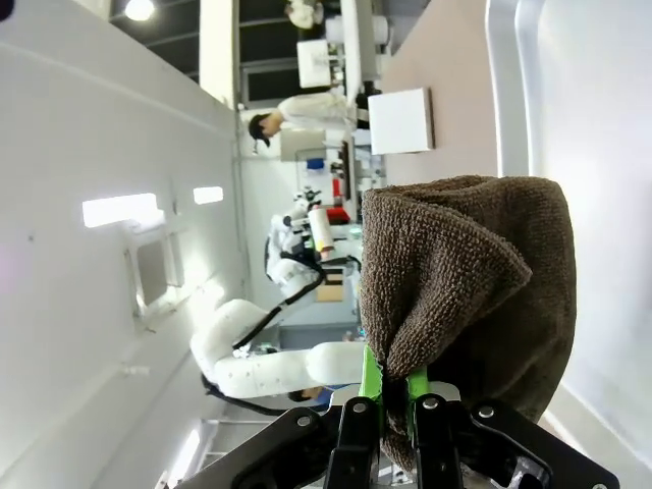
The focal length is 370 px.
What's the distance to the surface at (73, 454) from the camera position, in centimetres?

168.7 centimetres

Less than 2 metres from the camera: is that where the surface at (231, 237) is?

nope

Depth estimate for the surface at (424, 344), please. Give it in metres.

0.113 metres

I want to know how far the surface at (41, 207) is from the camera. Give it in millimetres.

1727 millimetres

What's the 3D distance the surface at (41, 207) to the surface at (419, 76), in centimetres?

213.3 centimetres

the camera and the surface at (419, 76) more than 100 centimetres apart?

nope

